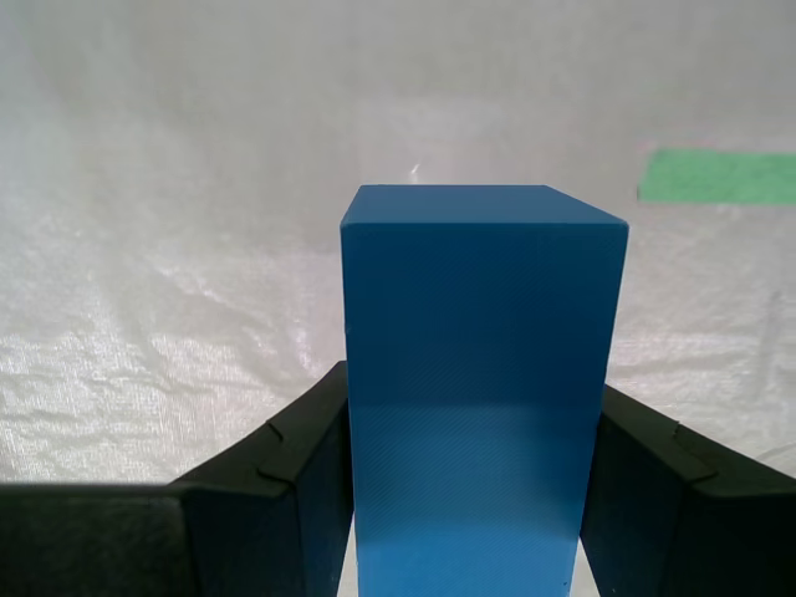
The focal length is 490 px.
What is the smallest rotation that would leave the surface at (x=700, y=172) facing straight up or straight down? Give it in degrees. 1°.
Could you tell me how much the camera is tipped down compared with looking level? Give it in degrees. 74°.
